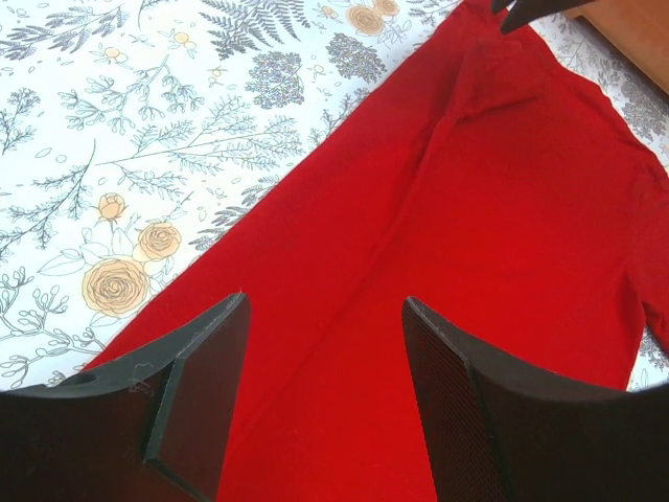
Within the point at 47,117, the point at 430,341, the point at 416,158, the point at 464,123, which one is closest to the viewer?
the point at 430,341

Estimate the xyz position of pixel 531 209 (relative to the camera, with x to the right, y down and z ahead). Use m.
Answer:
(0.202, -0.044, 0.401)

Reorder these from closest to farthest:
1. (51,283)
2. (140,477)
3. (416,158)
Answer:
1. (140,477)
2. (51,283)
3. (416,158)

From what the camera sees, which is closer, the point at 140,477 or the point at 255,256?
the point at 140,477

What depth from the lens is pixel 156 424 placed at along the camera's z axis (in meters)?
0.07

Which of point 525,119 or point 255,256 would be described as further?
point 525,119

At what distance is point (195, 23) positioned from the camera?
354mm

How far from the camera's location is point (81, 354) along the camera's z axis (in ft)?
0.79

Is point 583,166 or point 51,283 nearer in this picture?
point 51,283

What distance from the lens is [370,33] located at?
42.1 centimetres

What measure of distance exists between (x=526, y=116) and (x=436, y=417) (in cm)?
44.1

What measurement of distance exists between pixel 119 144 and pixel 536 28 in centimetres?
52.8

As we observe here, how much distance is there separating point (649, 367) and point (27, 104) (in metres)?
0.56

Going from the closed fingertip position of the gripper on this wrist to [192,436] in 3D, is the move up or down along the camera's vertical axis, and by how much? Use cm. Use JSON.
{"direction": "down", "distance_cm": 2.3}

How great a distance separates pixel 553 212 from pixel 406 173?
0.17 meters

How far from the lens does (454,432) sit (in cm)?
8.8

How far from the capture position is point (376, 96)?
0.39 meters

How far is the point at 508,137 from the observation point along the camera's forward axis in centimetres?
42.8

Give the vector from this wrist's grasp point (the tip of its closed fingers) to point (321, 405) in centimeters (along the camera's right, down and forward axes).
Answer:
(-0.2, 8.3, 12.6)

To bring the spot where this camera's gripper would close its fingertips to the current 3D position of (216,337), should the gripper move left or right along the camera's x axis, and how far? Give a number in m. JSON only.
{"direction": "left", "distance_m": 0.028}

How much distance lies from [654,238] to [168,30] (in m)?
0.53

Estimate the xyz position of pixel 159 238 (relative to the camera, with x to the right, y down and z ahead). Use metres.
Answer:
(-0.114, -0.011, 0.279)

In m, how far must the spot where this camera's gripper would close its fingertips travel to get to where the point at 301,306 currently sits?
0.14

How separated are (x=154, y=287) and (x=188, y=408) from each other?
198mm

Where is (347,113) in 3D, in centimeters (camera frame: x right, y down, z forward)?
(1.9, -12.9, 37.4)

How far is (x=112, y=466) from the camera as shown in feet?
0.20

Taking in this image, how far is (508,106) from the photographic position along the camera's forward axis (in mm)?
445
